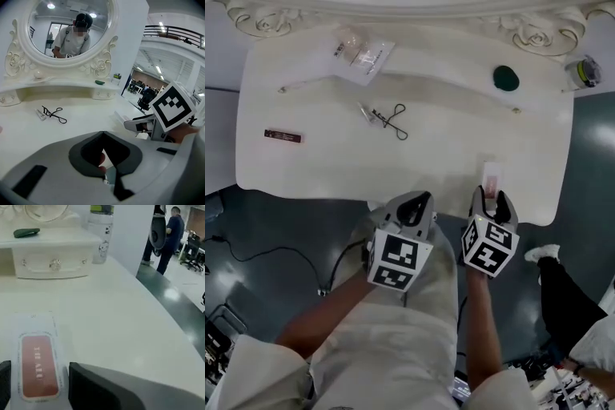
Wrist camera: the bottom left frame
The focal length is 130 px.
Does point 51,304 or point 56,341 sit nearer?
point 56,341

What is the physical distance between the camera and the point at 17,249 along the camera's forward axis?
0.624 ft

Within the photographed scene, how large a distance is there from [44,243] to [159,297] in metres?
1.96

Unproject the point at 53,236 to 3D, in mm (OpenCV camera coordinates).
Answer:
(-85, -140, 218)

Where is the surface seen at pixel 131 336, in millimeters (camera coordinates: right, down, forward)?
(42, 40, 199)

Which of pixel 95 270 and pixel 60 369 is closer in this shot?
pixel 60 369

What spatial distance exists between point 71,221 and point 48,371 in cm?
34.2

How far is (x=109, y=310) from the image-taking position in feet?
0.74

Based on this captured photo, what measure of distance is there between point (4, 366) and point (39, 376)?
3.0 cm

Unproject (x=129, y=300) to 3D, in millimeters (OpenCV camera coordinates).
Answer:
(51, -12, 264)

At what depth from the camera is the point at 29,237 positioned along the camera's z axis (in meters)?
0.19

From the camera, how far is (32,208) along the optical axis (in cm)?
22.8

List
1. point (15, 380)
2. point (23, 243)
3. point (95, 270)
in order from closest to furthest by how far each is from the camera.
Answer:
point (15, 380), point (23, 243), point (95, 270)

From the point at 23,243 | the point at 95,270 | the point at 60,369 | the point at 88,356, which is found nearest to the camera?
the point at 60,369

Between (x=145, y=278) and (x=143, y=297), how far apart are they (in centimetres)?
215.2

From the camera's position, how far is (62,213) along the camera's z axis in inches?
10.66

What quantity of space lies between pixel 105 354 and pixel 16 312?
142mm

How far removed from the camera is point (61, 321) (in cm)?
18.1

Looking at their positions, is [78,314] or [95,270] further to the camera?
[95,270]

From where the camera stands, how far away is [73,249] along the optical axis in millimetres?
231

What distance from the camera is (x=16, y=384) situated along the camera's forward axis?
0.255 feet

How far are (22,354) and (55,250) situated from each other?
0.642 feet

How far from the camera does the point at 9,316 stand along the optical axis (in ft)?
0.51
